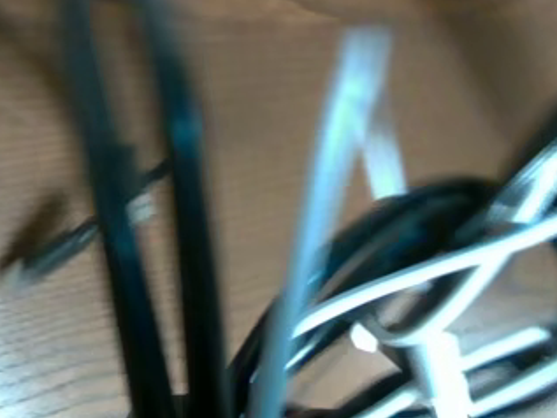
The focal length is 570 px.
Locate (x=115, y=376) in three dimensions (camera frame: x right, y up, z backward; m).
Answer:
(-0.078, -0.080, -0.264)

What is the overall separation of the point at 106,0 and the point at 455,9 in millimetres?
261

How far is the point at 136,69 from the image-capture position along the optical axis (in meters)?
0.259

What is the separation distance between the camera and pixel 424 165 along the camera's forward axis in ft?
1.324

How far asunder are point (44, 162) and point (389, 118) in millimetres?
223

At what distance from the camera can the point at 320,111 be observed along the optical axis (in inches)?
13.24

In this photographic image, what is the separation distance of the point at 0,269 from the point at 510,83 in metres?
0.396

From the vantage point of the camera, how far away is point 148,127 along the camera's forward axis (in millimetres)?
263

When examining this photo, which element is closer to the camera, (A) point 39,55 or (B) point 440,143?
(A) point 39,55

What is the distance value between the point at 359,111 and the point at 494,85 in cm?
14.9

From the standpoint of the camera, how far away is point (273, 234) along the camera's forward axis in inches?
12.63

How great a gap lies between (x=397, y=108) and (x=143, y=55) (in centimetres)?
18.3

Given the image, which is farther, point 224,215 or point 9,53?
point 224,215

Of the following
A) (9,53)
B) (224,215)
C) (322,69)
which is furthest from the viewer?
(322,69)

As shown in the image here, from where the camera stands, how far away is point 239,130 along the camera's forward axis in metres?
0.300

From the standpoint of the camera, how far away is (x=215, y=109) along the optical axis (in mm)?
289

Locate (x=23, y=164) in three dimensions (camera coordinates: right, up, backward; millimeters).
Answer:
(-107, 19, -229)

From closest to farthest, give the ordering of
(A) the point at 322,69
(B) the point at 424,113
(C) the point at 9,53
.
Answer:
1. (C) the point at 9,53
2. (A) the point at 322,69
3. (B) the point at 424,113

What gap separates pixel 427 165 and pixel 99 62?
24.2cm

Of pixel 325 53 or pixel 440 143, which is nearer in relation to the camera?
pixel 325 53

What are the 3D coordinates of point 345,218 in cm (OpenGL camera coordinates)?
(3.9, -0.6, -35.7)

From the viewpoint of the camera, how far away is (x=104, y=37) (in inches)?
9.74

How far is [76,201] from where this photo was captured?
24.5 centimetres
